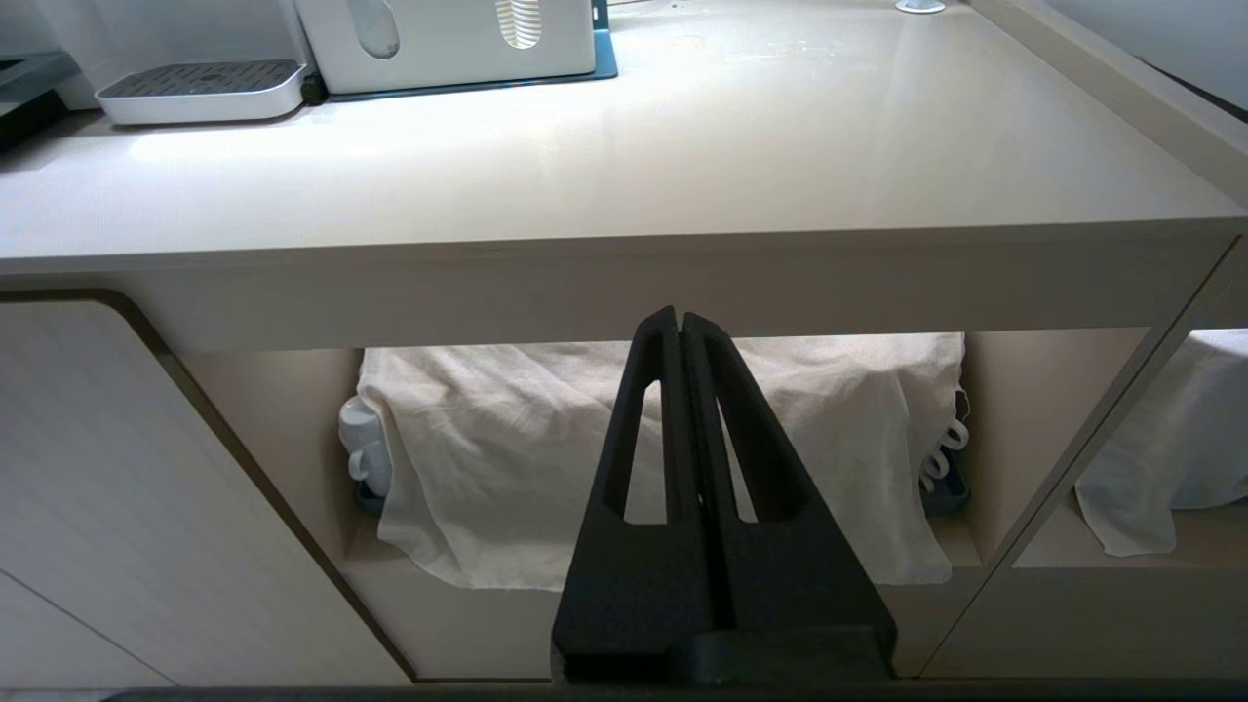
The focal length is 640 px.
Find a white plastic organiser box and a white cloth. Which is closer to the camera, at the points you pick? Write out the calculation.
White plastic organiser box: at (392, 45), depth ~ 62.3 cm
White cloth: at (495, 410), depth ~ 77.8 cm
Depths: 62.3 < 77.8
Answer: white plastic organiser box
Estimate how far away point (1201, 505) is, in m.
0.790
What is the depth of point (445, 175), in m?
0.519
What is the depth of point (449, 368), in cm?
79.6
